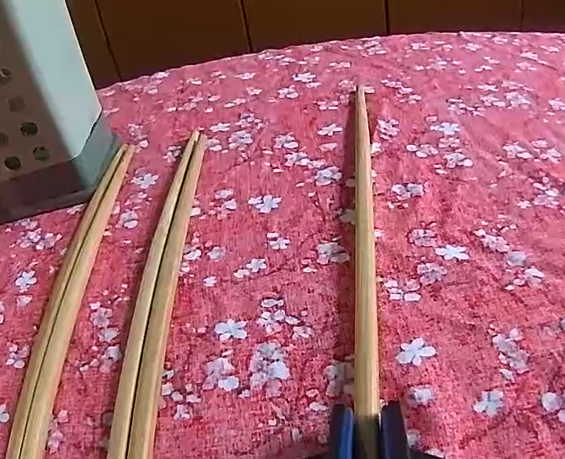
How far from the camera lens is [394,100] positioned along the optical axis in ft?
0.842

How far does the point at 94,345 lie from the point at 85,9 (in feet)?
4.325

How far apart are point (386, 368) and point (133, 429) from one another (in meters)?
0.078

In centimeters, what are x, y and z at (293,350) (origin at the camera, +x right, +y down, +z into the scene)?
(0.3, 3.7, 15.1)

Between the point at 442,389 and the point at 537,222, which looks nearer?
the point at 442,389

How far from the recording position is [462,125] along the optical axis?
0.759ft

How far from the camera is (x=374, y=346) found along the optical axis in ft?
0.471

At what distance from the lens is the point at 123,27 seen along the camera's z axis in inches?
49.65

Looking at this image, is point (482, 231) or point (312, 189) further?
point (312, 189)

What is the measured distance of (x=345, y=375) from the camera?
0.462ft

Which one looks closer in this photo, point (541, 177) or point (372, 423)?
point (372, 423)

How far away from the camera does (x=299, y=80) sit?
291 mm

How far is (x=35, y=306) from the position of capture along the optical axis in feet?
0.624

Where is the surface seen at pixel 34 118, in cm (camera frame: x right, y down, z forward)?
(-11.6, -5.4, 20.9)

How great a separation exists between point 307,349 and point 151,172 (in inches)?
5.42

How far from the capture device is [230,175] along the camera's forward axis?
229mm

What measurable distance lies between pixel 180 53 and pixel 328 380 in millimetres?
1352

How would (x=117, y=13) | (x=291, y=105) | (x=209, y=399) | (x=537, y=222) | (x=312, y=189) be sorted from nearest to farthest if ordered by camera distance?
(x=209, y=399), (x=537, y=222), (x=312, y=189), (x=291, y=105), (x=117, y=13)

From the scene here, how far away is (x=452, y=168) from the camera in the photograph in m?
0.207

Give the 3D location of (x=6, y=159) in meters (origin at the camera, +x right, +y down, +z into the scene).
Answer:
(-0.139, -0.039, 0.222)

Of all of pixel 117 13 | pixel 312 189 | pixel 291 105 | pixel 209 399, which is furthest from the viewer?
pixel 117 13

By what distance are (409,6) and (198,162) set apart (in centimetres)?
127.1

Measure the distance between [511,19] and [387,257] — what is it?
144.8cm
